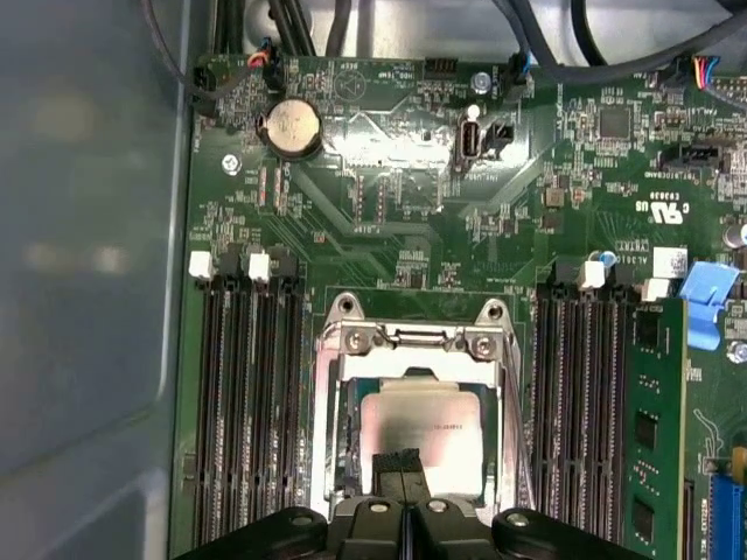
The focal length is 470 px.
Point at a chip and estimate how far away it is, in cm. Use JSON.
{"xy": [613, 117], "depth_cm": 17.7}
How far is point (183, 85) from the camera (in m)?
0.158
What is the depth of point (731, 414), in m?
0.172
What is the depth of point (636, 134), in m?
0.176
